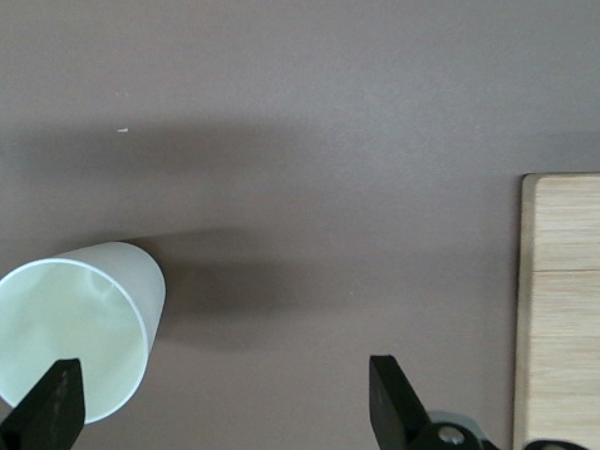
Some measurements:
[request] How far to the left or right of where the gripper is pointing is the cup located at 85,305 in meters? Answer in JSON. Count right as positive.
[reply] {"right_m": -0.088}
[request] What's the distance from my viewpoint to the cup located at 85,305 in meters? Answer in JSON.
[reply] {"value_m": 0.281}
